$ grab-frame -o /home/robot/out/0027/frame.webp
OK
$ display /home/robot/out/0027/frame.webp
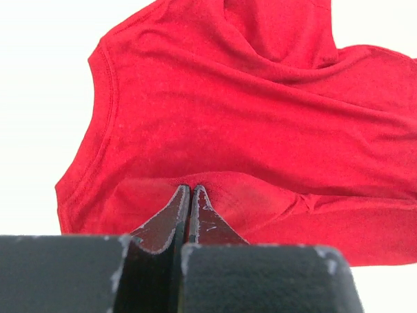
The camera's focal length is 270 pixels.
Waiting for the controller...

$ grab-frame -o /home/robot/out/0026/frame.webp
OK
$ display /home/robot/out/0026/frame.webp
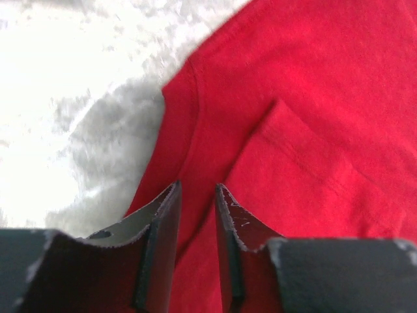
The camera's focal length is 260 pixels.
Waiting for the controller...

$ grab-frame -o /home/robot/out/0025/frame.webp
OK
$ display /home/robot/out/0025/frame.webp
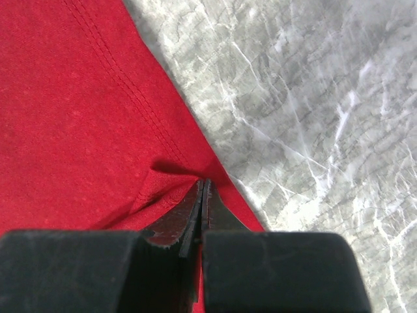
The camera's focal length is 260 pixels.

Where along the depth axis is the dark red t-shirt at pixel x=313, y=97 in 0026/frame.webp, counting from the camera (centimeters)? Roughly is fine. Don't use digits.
eighteen centimetres

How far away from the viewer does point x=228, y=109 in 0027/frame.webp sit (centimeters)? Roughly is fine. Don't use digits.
thirty-two centimetres

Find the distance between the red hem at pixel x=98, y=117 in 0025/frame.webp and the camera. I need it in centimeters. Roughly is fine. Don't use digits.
fourteen centimetres

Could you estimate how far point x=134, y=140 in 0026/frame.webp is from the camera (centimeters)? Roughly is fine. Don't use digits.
fourteen centimetres

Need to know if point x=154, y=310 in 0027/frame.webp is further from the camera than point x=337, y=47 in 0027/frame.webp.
no

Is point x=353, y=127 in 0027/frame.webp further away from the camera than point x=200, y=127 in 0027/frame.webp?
yes

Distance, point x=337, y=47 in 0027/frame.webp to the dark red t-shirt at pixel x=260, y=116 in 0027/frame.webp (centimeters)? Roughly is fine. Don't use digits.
sixteen centimetres

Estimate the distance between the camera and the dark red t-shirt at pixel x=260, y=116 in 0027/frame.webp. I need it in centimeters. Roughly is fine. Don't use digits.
thirty-four centimetres

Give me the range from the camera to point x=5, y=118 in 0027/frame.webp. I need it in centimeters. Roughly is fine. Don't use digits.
twenty-five centimetres

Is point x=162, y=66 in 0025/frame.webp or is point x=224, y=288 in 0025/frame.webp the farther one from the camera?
point x=162, y=66 in 0025/frame.webp

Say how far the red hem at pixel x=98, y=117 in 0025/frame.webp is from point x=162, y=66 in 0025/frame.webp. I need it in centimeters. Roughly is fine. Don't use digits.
five centimetres

